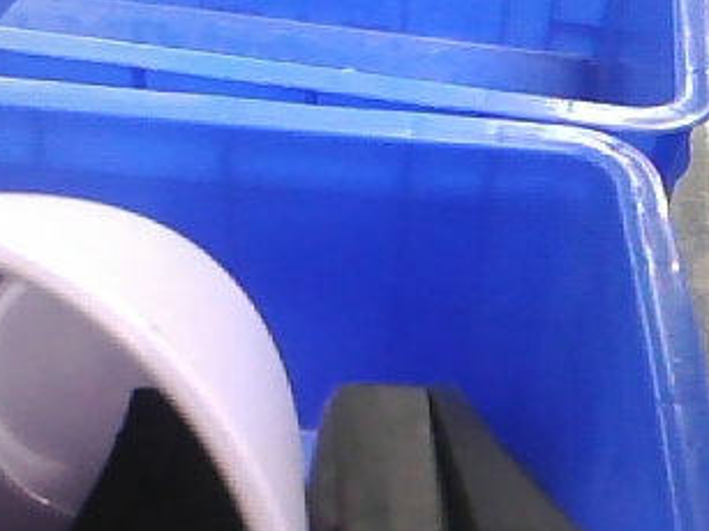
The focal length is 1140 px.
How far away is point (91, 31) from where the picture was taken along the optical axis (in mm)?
705

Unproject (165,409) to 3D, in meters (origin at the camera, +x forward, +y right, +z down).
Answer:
(0.111, -0.018, 0.014)

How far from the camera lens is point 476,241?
40.0 cm

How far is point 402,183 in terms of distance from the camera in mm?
388

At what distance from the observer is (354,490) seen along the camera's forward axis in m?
0.095

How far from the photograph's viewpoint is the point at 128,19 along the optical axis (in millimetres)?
715

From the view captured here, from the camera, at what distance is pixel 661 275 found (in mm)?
333

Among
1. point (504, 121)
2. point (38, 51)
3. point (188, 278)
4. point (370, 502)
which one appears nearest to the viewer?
point (370, 502)

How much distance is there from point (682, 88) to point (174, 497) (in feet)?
1.145

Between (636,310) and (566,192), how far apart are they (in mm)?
68

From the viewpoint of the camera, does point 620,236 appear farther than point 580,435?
No

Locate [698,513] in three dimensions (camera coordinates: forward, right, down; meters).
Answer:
(0.271, 0.077, 0.056)

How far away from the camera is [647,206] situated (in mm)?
356

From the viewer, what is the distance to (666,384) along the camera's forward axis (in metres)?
0.300

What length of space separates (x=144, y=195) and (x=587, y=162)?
154 millimetres

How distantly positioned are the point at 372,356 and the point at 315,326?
0.026 m

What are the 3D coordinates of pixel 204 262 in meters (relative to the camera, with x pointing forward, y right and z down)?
(0.139, -0.018, 0.000)

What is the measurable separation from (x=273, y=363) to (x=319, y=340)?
310mm

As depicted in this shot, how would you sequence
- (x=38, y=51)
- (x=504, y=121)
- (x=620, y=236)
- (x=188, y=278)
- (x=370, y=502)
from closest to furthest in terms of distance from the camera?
(x=370, y=502), (x=188, y=278), (x=620, y=236), (x=504, y=121), (x=38, y=51)

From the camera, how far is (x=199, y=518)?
99mm

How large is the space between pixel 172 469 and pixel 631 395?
238 mm

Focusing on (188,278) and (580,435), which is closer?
(188,278)

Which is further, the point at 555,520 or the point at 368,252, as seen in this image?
the point at 368,252
